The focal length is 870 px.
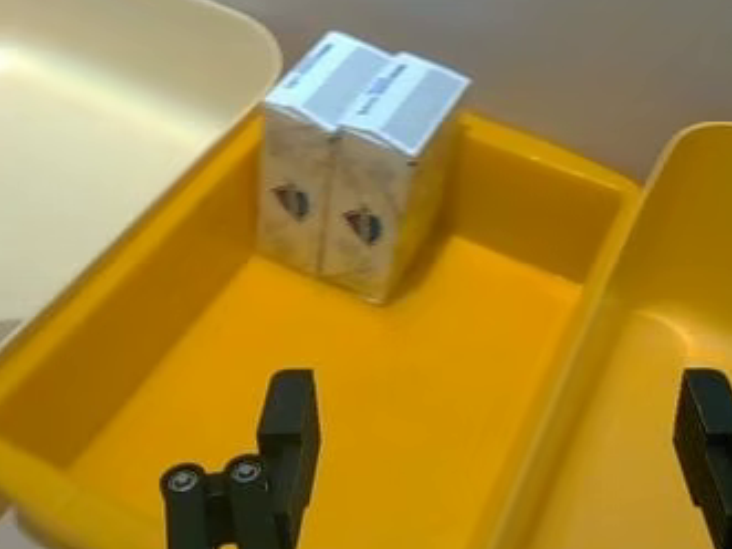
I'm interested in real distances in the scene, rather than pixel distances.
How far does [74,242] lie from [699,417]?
14.08 inches

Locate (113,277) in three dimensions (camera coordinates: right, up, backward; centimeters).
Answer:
(-9.5, -0.1, -33.9)

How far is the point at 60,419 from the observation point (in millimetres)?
341

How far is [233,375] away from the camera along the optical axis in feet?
1.297

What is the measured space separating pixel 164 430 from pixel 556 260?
7.87 inches

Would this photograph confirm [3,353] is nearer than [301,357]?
Yes

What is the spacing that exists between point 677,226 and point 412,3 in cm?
15.9

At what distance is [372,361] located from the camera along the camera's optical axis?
0.402 m

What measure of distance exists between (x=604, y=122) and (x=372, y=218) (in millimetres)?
114

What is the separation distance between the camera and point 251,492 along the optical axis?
14.9 centimetres

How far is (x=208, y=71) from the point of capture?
18.68 inches

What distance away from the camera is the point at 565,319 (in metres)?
0.421

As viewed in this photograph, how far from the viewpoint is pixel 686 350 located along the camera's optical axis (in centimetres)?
41.2

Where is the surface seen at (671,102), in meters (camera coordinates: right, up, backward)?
(0.132, 0.074, -0.362)

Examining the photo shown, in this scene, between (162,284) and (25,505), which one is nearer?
(25,505)

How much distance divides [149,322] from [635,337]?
22.5 centimetres

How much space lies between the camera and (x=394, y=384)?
39.6cm

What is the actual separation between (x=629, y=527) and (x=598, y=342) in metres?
0.085

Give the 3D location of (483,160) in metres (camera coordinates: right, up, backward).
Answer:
(0.056, 0.055, -0.411)

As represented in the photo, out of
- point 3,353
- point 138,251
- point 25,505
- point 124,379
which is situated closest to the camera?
point 25,505

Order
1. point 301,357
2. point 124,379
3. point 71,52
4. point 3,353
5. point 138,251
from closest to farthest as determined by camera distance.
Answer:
1. point 3,353
2. point 138,251
3. point 124,379
4. point 301,357
5. point 71,52

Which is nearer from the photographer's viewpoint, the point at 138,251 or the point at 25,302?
the point at 138,251

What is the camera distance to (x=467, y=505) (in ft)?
1.173
